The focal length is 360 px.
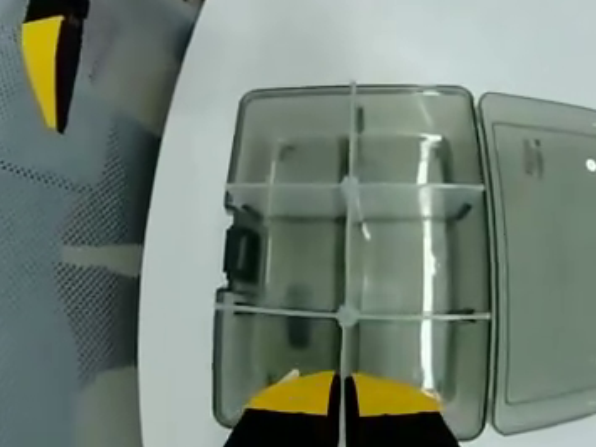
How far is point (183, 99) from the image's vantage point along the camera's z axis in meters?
0.24

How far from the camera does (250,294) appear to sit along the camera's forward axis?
171 mm

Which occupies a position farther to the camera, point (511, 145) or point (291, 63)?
point (291, 63)

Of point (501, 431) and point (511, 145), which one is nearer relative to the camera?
point (501, 431)

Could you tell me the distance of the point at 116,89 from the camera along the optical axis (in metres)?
0.23

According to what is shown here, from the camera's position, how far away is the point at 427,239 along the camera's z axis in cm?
18.0

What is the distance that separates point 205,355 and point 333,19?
9.57 inches

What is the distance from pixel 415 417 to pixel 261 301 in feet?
0.41

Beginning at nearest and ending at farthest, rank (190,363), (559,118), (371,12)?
(559,118), (190,363), (371,12)

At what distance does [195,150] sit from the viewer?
22.8 cm

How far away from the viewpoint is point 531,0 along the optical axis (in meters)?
0.20

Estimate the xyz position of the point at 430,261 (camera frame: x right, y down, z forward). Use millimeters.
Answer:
(69, 20, 176)

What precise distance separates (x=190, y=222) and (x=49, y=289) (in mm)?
122

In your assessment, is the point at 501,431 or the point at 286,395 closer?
the point at 286,395

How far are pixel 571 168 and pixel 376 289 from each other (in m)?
0.12

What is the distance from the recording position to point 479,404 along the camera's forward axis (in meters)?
0.12

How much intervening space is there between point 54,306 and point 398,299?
23.1 cm

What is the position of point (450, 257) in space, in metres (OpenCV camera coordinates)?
(0.079, 0.018, 0.174)

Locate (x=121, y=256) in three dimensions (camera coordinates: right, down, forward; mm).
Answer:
(-138, 25, 253)

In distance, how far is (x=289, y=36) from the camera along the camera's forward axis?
0.774 ft

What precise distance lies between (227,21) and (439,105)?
0.20m

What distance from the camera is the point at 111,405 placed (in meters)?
0.22

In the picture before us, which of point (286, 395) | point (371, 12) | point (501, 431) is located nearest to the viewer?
point (286, 395)
